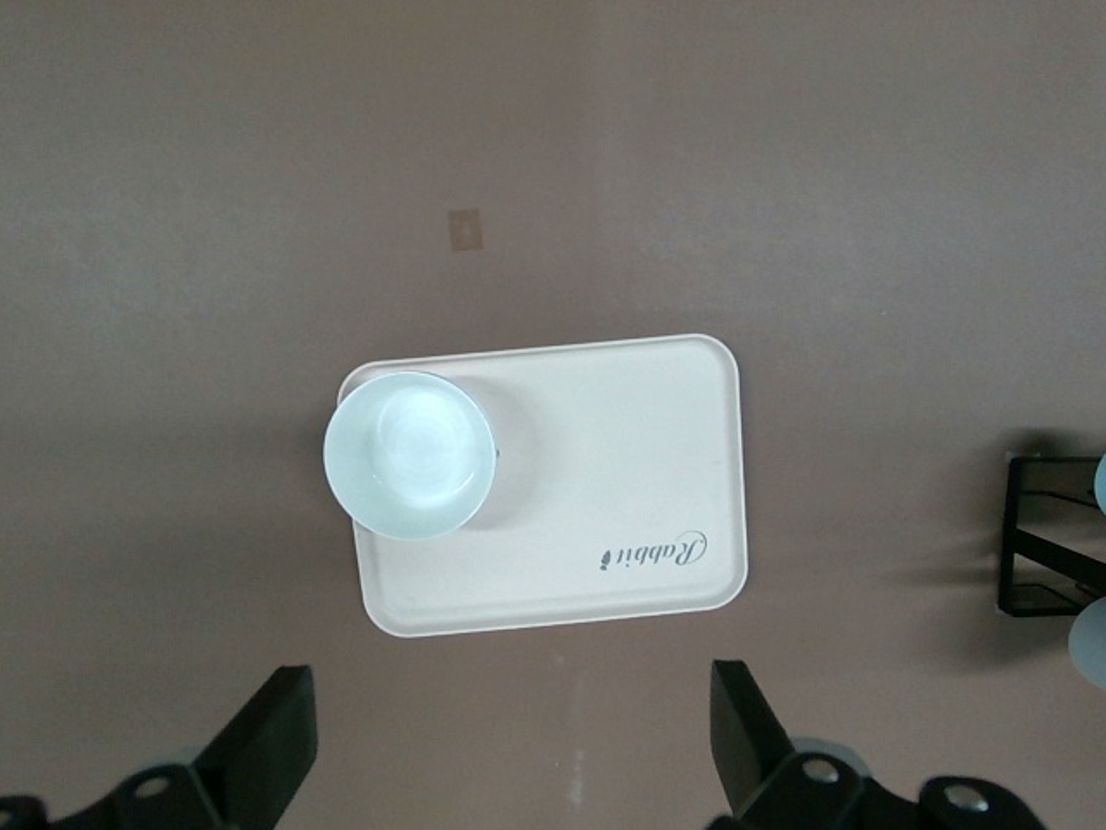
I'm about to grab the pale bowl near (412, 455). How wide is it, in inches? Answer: Roughly 4.7 in.
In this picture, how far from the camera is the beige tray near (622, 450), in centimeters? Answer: Roughly 52.4 cm.
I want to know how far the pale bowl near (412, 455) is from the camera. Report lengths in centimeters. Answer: Roughly 50.4 cm.
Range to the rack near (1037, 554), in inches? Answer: Roughly 19.7 in.
